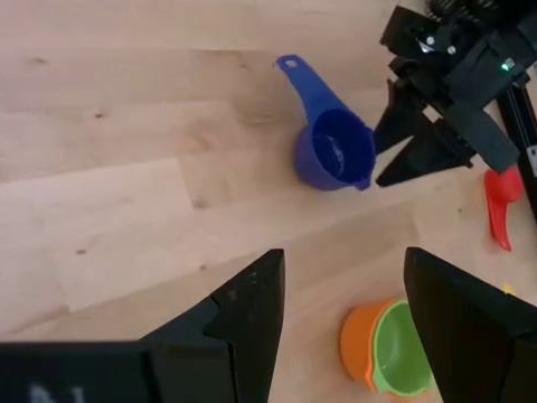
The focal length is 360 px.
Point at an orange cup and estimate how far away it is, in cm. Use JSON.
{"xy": [360, 322], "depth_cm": 33.0}
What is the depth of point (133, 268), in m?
0.27
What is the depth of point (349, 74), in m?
0.42
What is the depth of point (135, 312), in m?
0.26
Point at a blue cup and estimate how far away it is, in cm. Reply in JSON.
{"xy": [333, 152], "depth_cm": 37.0}
